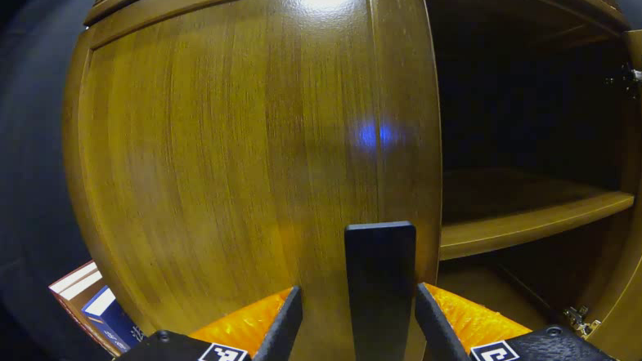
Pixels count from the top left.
Is point <407, 62> at less than 20 centimeters from the camera? (Y/N)
Answer: Y
Is point <341, 108> at less than 20 centimeters from the camera? (Y/N)
Answer: Y
Is point <240, 200> at less than 30 centimeters from the camera? (Y/N)
Answer: Y
Is point <141, 151> at less than 8.2 centimeters from the camera? (Y/N)
Answer: N
Is point <324, 0> at less than 5 centimeters from the camera? (Y/N)
Answer: N
Is point <280, 146> at less than 6 centimeters from the camera? (Y/N)
Answer: N
What distance is point <324, 180> from the camera at (centimetres)? Digits only.
Answer: 13.2
Estimate the real-world distance between point <407, 62> and point <341, 108>. Use centimetres. Digits only.
Answer: 4.4
